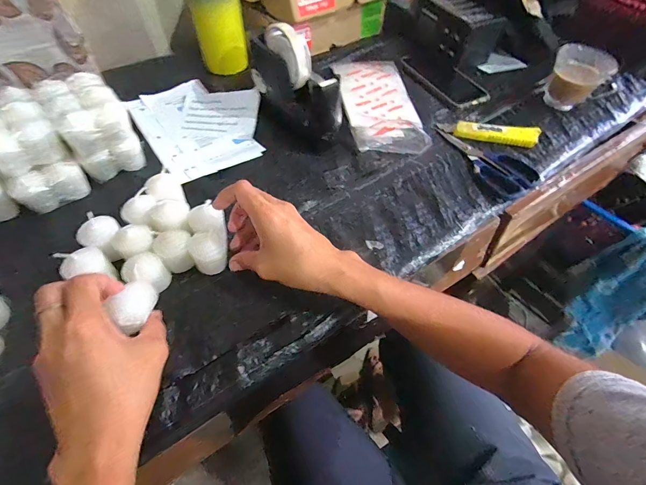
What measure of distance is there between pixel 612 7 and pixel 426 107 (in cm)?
52.5

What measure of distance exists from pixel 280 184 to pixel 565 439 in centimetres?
38.2

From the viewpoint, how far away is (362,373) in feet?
3.54

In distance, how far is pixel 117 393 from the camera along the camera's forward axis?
0.759 feet

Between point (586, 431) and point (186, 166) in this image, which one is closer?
point (586, 431)

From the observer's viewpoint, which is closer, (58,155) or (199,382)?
(199,382)

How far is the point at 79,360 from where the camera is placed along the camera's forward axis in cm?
22.4

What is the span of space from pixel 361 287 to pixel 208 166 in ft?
0.92

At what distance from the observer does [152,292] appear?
0.33 metres

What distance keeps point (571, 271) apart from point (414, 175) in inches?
32.82

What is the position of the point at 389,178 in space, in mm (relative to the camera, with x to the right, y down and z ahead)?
(94, -90, 469)

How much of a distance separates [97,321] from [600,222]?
106.3cm

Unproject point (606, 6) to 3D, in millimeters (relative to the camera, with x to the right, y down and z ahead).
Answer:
(601, -501, 706)

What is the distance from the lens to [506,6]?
24.31 inches

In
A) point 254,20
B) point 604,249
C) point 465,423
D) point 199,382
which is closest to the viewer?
point 199,382

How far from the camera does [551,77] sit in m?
0.57

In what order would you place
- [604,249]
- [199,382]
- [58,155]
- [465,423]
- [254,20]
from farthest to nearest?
1. [604,249]
2. [254,20]
3. [465,423]
4. [58,155]
5. [199,382]

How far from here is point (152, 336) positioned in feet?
0.91

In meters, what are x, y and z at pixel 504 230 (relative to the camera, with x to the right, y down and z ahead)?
(0.279, -0.019, 0.511)

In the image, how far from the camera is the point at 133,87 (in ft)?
2.13

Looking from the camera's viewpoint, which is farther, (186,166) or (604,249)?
(604,249)

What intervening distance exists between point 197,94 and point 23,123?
247 mm

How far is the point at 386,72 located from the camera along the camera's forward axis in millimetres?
605
